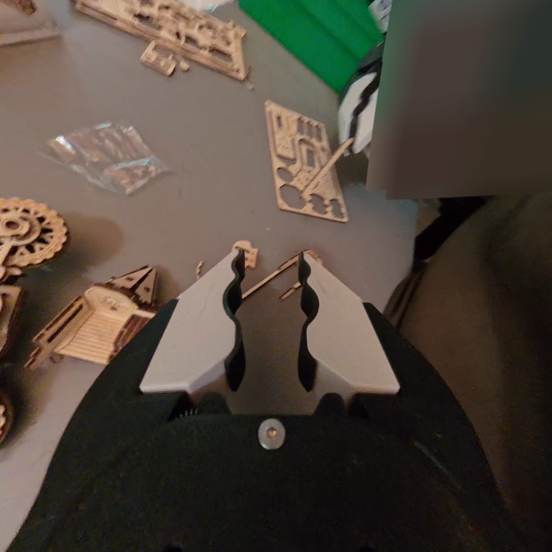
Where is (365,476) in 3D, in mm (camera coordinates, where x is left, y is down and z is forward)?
(-17, 38, 44)

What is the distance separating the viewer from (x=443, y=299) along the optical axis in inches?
8.64

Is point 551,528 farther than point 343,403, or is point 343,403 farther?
point 551,528

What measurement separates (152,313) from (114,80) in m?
0.23

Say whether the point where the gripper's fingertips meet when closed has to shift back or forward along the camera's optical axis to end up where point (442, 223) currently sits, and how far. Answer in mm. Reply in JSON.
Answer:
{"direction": "forward", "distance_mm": 228}

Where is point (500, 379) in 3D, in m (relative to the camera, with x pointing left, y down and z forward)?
(-0.153, 0.070, 0.158)

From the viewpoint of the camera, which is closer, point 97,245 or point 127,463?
point 127,463

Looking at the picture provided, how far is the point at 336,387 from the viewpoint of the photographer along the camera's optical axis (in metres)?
0.07

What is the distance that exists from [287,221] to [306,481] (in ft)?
0.70

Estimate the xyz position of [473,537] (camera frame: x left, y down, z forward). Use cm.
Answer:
(-3.2, 4.3, 3.8)

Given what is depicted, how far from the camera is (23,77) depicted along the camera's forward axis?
17.4 cm

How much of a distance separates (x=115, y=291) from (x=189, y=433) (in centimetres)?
9.2

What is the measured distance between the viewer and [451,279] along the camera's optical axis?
0.23m

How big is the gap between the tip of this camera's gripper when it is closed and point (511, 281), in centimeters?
19.4

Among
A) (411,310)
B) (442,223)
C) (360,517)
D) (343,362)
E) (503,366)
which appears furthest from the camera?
(442,223)

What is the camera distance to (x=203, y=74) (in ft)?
0.87

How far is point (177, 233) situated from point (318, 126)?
0.886 feet

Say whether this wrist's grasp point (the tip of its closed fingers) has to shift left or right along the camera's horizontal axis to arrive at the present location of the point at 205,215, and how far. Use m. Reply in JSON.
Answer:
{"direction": "left", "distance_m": 0.060}

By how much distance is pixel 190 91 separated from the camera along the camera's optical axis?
0.24 meters

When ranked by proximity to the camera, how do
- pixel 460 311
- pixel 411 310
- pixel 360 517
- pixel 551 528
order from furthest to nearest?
pixel 411 310 → pixel 460 311 → pixel 551 528 → pixel 360 517

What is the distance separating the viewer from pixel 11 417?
4.02 inches

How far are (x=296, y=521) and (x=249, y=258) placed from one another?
0.17 meters

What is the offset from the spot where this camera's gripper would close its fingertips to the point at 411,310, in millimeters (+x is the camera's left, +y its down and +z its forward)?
(-137, 49, 81)

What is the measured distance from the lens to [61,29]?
204mm

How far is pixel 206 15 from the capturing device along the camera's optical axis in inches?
12.24

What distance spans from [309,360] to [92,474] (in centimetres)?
5.7

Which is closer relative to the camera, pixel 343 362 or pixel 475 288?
pixel 343 362
